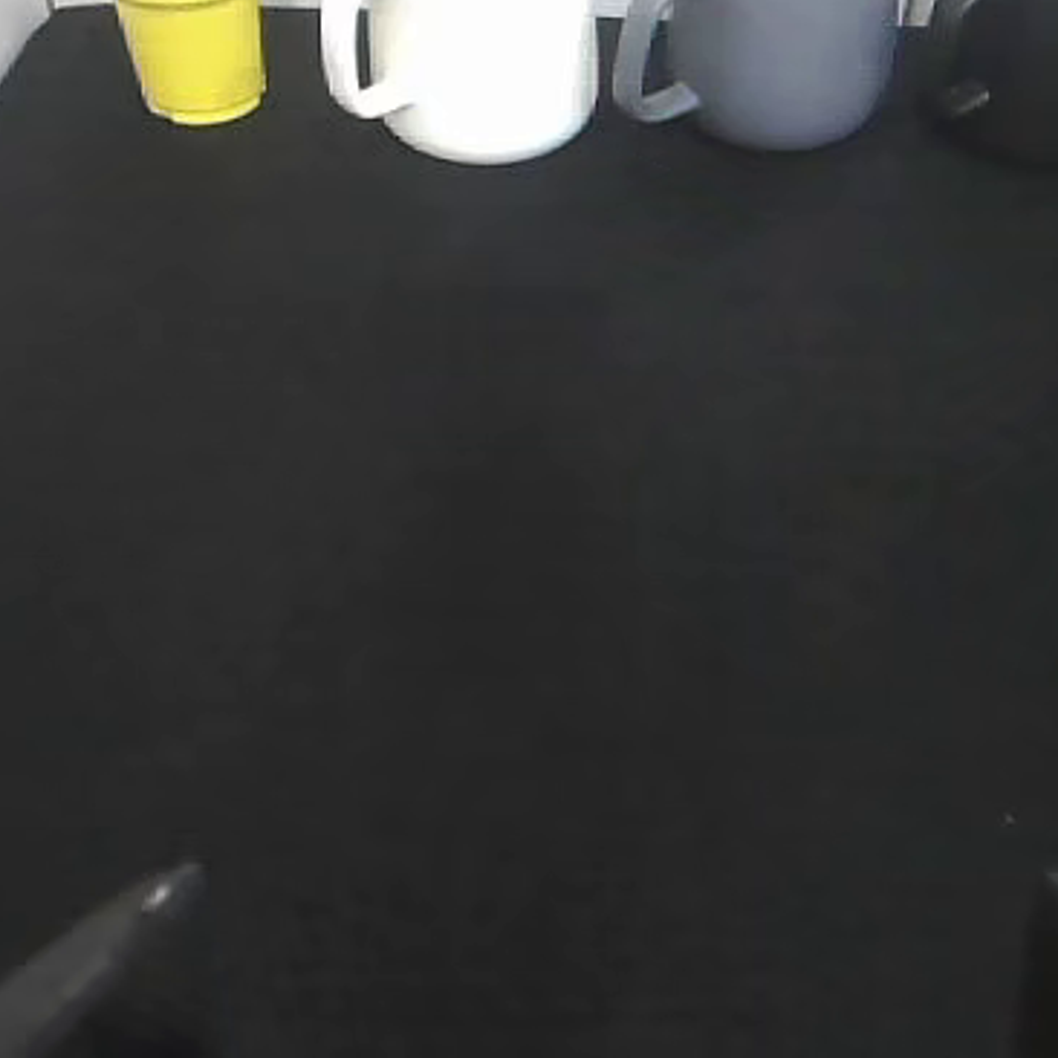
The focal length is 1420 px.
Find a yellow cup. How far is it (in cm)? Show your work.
Location: (192, 24)
Endpoints: (125, 37), (261, 37)
Apparent span = 261 - 125 = 136 px
Physical span ≈ 5.1 cm
Depth = focal length · physical span / apparent span = 1420 · 5.1 / 136 = 53.2 cm
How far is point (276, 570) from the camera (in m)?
0.392
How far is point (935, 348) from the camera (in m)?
0.461
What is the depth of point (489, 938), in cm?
31.4
